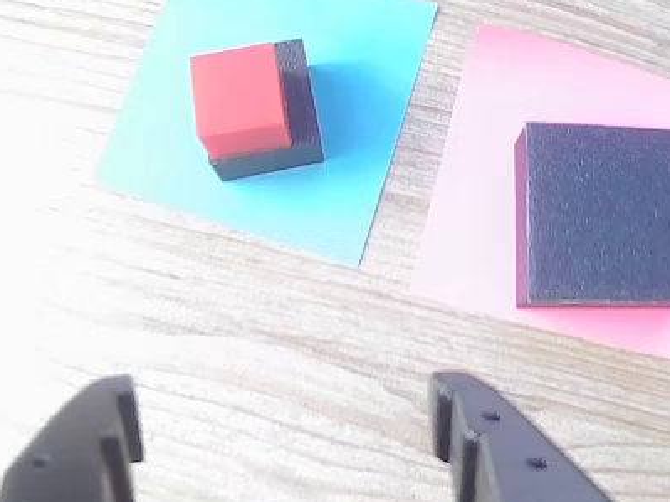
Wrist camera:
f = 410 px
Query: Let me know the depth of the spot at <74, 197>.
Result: Its depth is about 271 mm.
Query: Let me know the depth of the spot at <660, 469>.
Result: Its depth is about 258 mm.
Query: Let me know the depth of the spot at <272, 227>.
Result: Its depth is about 267 mm.
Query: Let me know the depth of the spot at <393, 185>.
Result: Its depth is about 267 mm.
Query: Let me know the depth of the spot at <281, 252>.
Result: Its depth is about 268 mm.
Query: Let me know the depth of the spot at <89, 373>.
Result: Its depth is about 267 mm.
